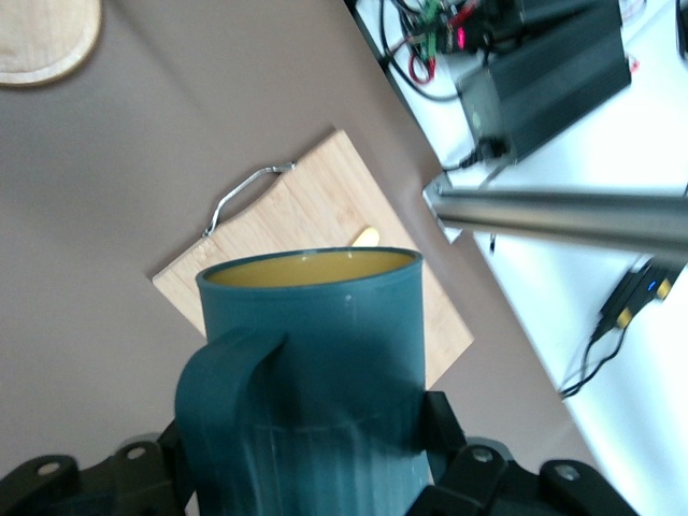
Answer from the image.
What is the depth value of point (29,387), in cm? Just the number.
35.5
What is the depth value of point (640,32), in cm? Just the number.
65.3
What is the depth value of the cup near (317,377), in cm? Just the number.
11.1
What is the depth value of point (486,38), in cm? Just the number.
48.9
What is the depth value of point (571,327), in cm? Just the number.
69.5
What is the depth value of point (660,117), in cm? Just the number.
71.3
